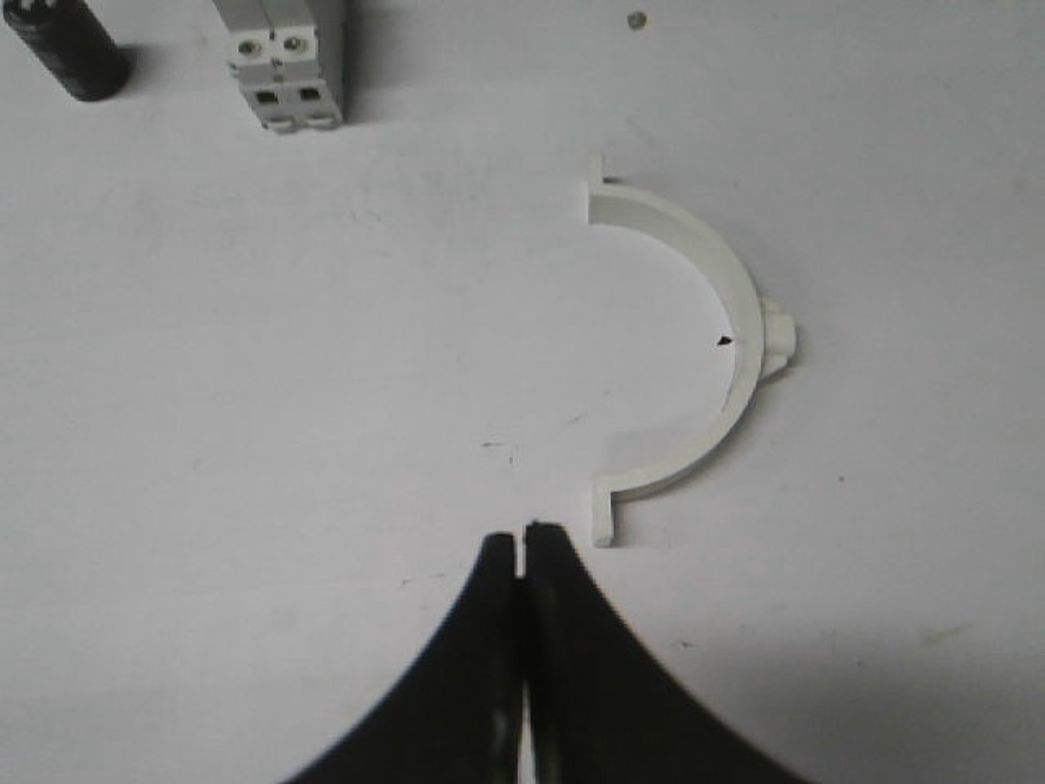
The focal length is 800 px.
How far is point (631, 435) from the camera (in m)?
0.293
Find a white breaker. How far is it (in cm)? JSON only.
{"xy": [284, 41], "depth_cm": 31.2}
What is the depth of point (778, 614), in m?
0.269
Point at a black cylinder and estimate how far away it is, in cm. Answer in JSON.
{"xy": [67, 36], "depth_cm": 32.9}
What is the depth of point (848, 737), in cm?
25.4
